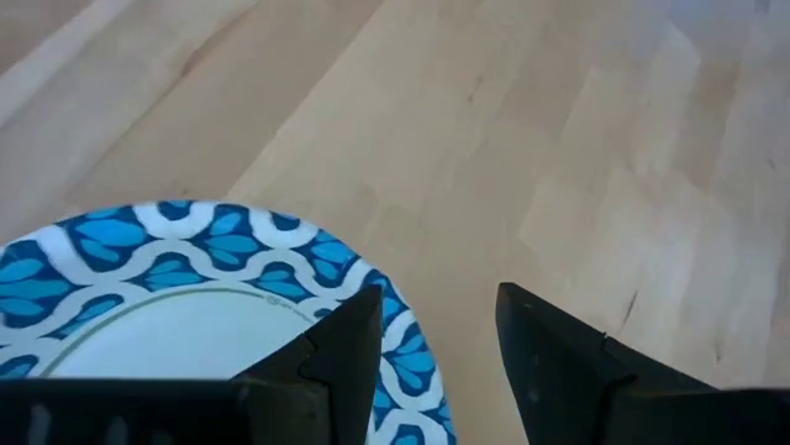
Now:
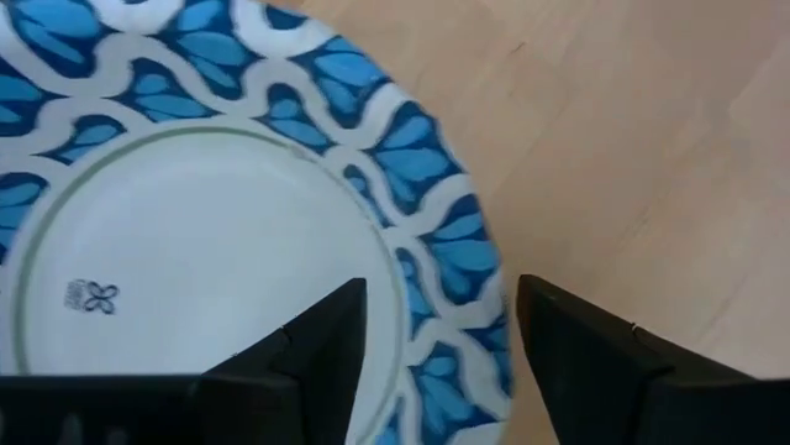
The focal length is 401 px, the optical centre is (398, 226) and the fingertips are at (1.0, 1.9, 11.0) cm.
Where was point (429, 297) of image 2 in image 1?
[390, 395]
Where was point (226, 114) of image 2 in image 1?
[219, 279]
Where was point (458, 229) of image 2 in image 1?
[411, 345]
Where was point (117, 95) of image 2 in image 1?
[132, 278]
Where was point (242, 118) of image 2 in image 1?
[232, 281]
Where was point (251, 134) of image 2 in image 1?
[233, 290]
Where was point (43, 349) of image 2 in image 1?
out of view
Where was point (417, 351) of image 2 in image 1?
[384, 437]
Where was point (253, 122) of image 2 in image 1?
[240, 283]
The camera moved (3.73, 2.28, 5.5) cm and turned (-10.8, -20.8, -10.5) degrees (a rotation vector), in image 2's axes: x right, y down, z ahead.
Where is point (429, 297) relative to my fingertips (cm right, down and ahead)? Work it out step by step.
In image 1: (390, 395)
Lens distortion: small
With the camera's turn undone = (390, 395) rotated by (10.8, 20.8, 10.5) degrees = (512, 326)
Parallax in x = 512 - 429 = 83 px
Pixels from centre = 512 - 398 = 114 px
Depth = (focal length × move right - pixels from centre × move ahead) / parallax = (401 × 3.73 - 114 × 5.5) / 83 = (1495.73 - 627) / 83 = 868.73 / 83 = 10.5 cm
Right of the camera = (x - centre x) × depth / focal length = (429 - 398) × 10.5 / 401 = 0.8 cm
Down from the camera = (y - centre y) × depth / focal length = (297 - 226) × 10.5 / 401 = 1.9 cm
Offset = (right, down, depth) - fingertips = (0.8, 1.9, 10.5) - (1.0, 1.9, 11.0) = (-0.2, 0.0, -0.5) cm
If I closed now, would that point be between the fingertips? yes
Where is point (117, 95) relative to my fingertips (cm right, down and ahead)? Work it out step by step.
In image 1: (132, 278)
Lens distortion: small
With the camera's turn undone = (132, 278) rotated by (10.8, 20.8, 10.5) degrees = (309, 170)
Parallax in x = 309 - 117 = 192 px
Pixels from centre = 309 - 398 = -89 px
Depth = (focal length × move right - pixels from centre × move ahead) / parallax = (401 × 3.73 - (-89) × 5.5) / 192 = (1495.73 - (-489.5)) / 192 = 1985.23 / 192 = 10.3 cm
Right of the camera = (x - centre x) × depth / focal length = (117 - 398) × 10.3 / 401 = -7.2 cm
Down from the camera = (y - centre y) × depth / focal length = (95 - 226) × 10.3 / 401 = -3.4 cm
Offset = (right, down, depth) - fingertips = (-7.2, -3.4, 10.3) - (1.0, 1.9, 11.0) = (-8.2, -5.3, -0.7) cm
If I closed now, would that point be between the fingertips? no
